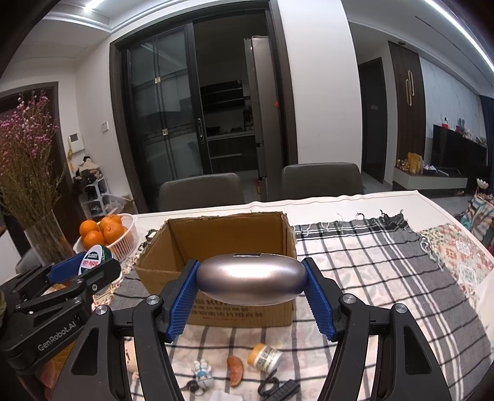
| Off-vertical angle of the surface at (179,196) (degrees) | 22 deg |
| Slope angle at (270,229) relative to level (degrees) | 89 deg |
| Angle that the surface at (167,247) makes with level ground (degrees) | 89 deg |
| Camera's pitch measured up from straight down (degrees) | 66 deg |
